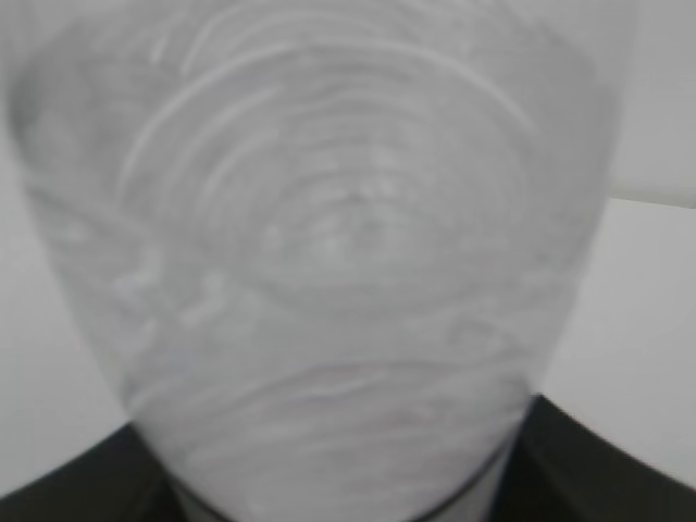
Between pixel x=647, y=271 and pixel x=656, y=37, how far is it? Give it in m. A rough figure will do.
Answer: Around 0.15 metres
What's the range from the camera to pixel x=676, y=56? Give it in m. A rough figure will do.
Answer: Around 0.34 metres
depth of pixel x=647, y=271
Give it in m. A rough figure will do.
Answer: Around 0.33 metres
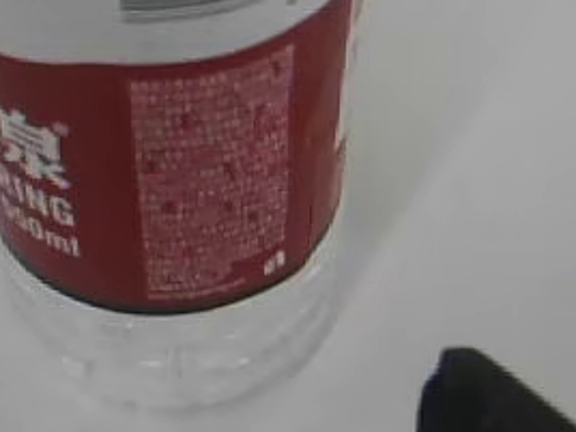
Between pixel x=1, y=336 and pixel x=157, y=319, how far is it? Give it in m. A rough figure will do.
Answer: Around 0.05 metres
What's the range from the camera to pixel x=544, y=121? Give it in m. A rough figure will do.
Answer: Around 0.24 metres
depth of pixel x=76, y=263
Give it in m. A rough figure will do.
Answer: Around 0.16 metres
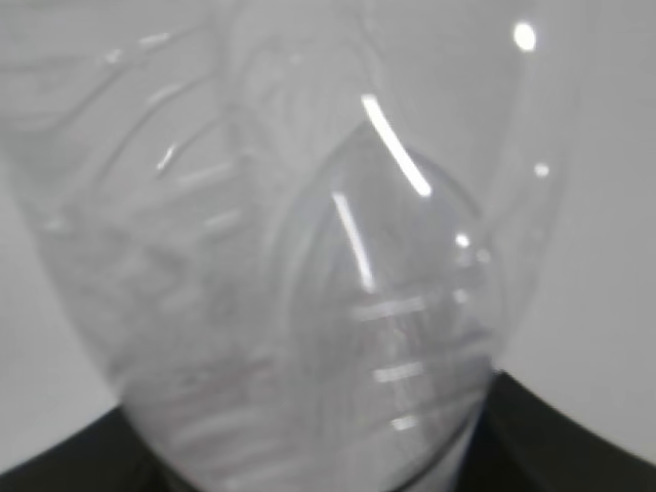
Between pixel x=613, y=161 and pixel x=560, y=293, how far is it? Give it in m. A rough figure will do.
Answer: Around 0.09 metres
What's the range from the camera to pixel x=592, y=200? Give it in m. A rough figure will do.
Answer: Around 0.31 metres
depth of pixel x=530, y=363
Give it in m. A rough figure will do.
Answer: Around 0.29 metres
